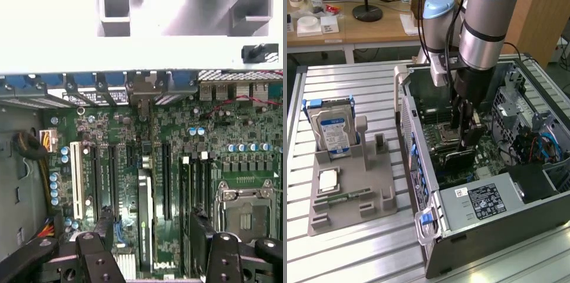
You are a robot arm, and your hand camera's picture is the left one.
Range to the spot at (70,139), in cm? Looks like 26.4 cm.
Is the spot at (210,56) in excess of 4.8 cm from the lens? Yes.
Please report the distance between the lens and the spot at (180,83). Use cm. It's 15.8 cm away.
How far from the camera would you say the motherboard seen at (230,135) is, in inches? Depth: 10.7 in.
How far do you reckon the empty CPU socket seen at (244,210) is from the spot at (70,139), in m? 0.223 m
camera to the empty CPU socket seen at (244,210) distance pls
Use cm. The camera is 27.6 cm from the empty CPU socket seen at (244,210).
